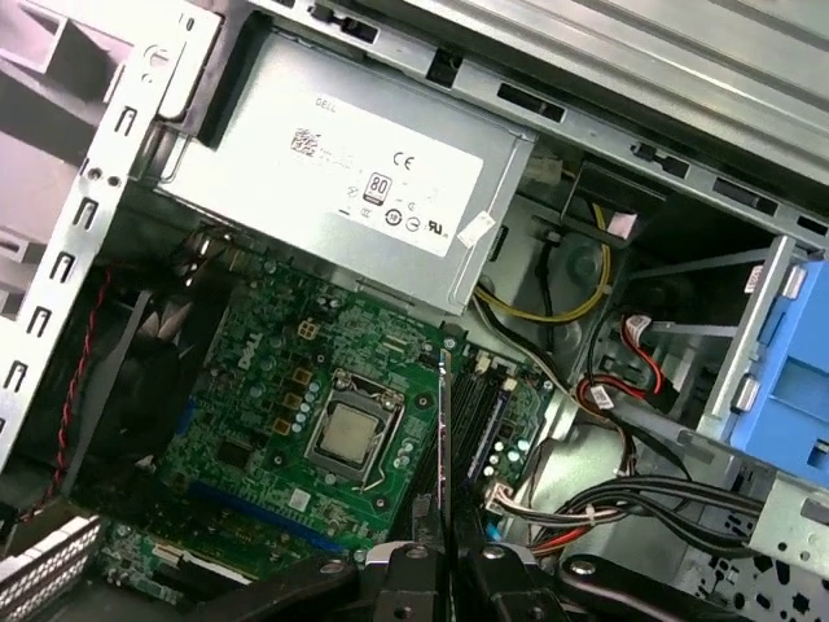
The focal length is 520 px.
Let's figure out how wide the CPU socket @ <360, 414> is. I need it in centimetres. 4.9 cm
